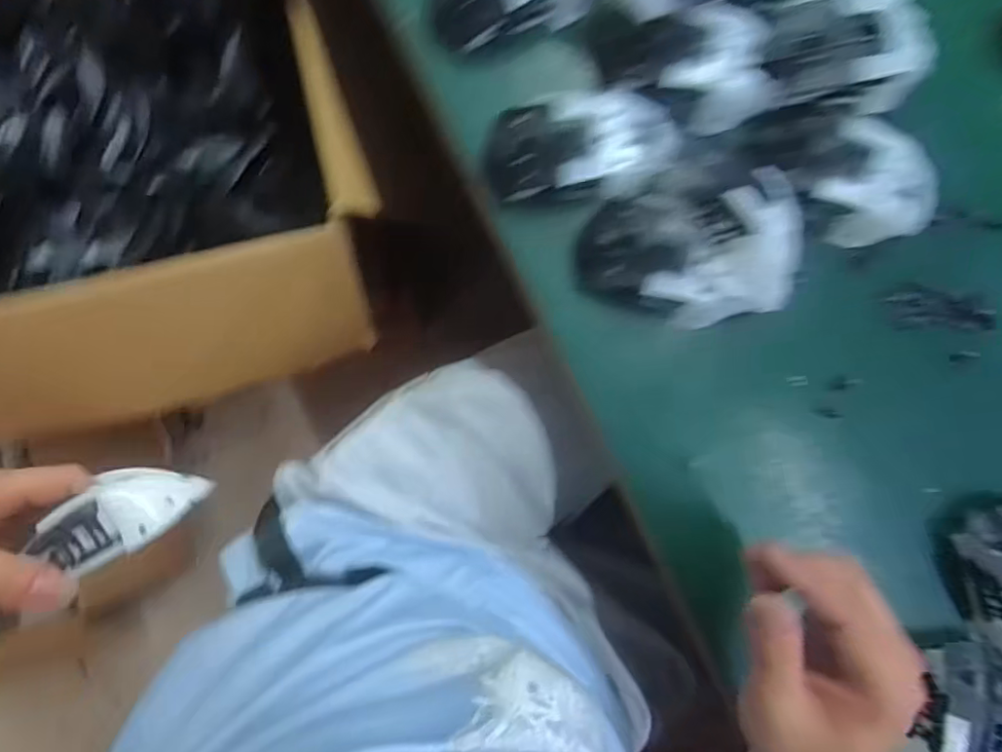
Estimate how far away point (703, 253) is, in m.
0.335
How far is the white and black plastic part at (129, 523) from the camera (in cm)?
30.9
